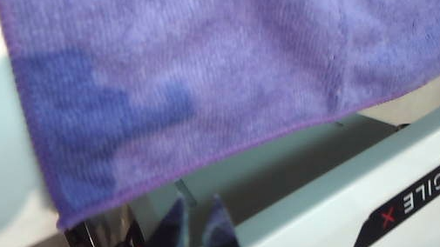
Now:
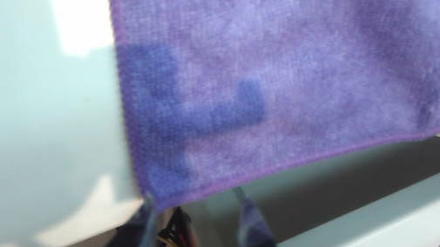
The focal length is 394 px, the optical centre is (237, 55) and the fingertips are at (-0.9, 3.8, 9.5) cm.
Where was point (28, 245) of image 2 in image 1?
out of view
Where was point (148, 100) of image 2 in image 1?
[52, 113]
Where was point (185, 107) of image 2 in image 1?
[93, 116]
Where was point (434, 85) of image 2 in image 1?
[337, 71]
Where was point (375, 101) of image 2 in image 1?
[285, 90]
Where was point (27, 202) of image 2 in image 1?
out of view
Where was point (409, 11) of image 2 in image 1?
[304, 4]
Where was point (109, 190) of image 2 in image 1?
[36, 203]
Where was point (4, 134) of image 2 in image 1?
out of view
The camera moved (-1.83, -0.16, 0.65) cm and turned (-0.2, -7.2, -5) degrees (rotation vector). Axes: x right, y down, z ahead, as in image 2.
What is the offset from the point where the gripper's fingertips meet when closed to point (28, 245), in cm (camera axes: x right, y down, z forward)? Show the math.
In image 1: out of view, so can't triangulate
Estimated depth ≈ 15.1 cm
Right of the camera = (x − centre x) × depth ÷ focal length = (28 − 237) × 15.1 ÷ 394 = -8.0 cm
Down from the camera = (y − centre y) × depth ÷ focal length = (245 − 55) × 15.1 ÷ 394 = 7.3 cm
Offset = (right, down, depth) − fingertips = (-8.0, 7.3, 15.1) − (-0.9, 3.8, 9.5) = (-7.1, 3.5, 5.6) cm
Between the fingers? no
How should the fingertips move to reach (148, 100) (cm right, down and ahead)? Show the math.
In image 1: (52, 113)
Lens distortion: small
With the camera's turn undone = (52, 113) rotated by (0.2, 7.2, 5) degrees = (105, 95)
Parallax in x = 105 − 148 = -43 px
Pixels from centre = 105 − 237 = -132 px
Depth = (focal length × move right − pixels from centre × move ahead) ÷ parallax = (394 × (-1.83) − (-132) × 0.65) ÷ (-43) = (-721.02 − (-85.8)) ÷ (-43) = -635.22 ÷ (-43) = 14.8 cm
Right of the camera = (x − centre x) × depth ÷ focal length = (148 − 237) × 14.8 ÷ 394 = -3.3 cm
Down from the camera = (y − centre y) × depth ÷ focal length = (100 − 55) × 14.8 ÷ 394 = 1.7 cm
Offset = (right, down, depth) − fingertips = (-3.3, 1.7, 14.8) − (-0.9, 3.8, 9.5) = (-2.4, -2.1, 5.3) cm
Between the fingers? no
